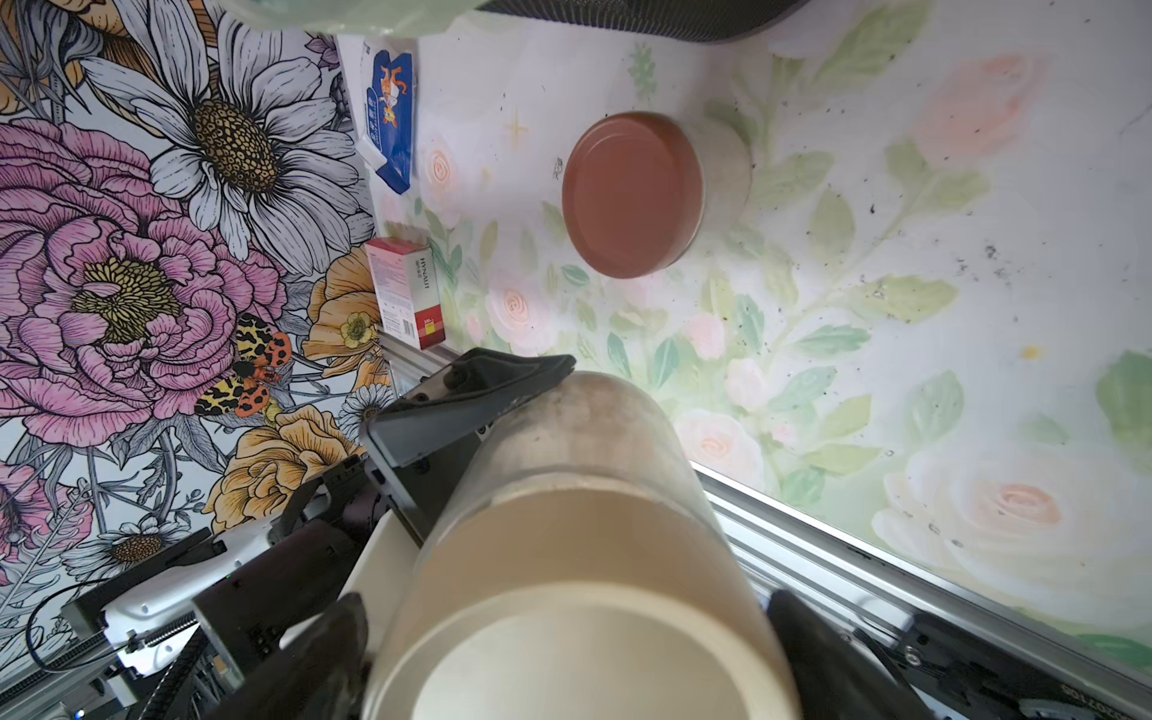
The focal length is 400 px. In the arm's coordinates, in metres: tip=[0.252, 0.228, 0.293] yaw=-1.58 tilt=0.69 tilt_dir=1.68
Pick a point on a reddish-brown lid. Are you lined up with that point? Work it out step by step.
Reddish-brown lid: at (633, 181)
Where the gripper would land, going straight down: (825, 284)
Error right in the image ~ -0.090 m
Error up in the image ~ 0.064 m
Image right, in the arm's axes = (cos(yaw), sin(yaw)) = (cos(-1.58), sin(-1.58)) = (-0.009, -1.000)
Image up, in the arm's axes = (-sin(yaw), cos(yaw)) = (1.000, -0.009)
Move = error right * image right + error up * image up = -0.090 * (-0.009, -1.000) + 0.064 * (1.000, -0.009) = (0.065, 0.089) m
Goal = tip + move = (0.252, 0.228) + (0.065, 0.089) = (0.317, 0.317) m
Distance to move = sqrt(0.065**2 + 0.089**2) = 0.110 m
Lined up (within 0.02 m)? 0.110 >= 0.02, so no
